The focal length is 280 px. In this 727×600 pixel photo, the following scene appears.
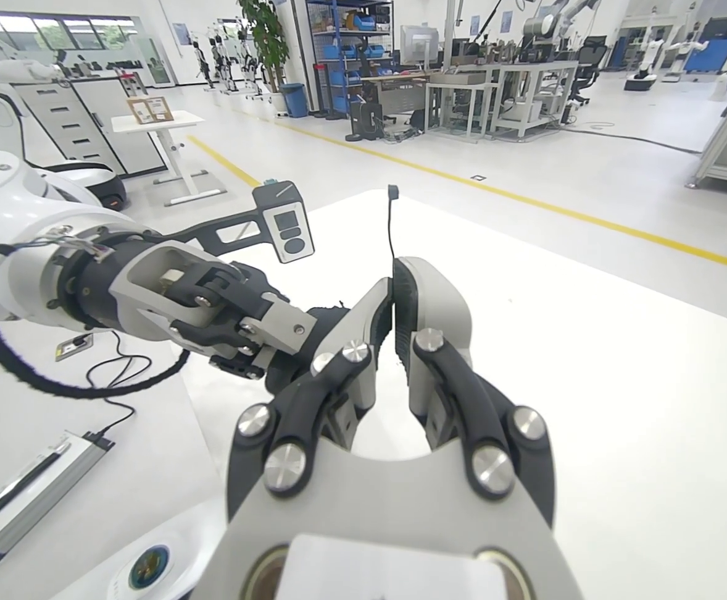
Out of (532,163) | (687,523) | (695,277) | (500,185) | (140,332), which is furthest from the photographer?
(532,163)

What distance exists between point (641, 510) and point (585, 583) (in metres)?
0.079

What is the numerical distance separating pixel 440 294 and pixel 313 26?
5.479 metres

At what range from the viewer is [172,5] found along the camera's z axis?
5.045 meters

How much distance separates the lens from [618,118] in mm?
3357

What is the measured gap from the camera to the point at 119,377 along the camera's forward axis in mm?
1267

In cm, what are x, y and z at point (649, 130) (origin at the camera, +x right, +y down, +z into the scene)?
(365.3, -216.2, 292.0)

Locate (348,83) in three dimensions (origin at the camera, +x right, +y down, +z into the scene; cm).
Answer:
(-20.6, -328.5, 388.4)

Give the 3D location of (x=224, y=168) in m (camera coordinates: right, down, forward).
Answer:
(-1.531, -1.489, 3.128)

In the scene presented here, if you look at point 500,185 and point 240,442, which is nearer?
point 240,442

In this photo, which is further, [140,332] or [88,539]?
[88,539]

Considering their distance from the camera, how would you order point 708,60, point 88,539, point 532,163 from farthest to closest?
point 708,60, point 532,163, point 88,539

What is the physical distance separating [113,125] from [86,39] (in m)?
5.083

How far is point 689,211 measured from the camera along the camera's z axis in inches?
66.65

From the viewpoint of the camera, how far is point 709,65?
3772mm

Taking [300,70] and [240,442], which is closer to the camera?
[240,442]

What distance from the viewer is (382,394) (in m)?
0.332

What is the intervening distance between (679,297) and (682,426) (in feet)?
5.235

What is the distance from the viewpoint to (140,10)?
503.7 cm

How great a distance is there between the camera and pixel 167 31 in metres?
5.294

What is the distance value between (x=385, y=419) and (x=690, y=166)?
12.580 ft

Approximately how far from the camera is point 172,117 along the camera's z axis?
224.7 centimetres

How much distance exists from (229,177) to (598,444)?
338.8cm
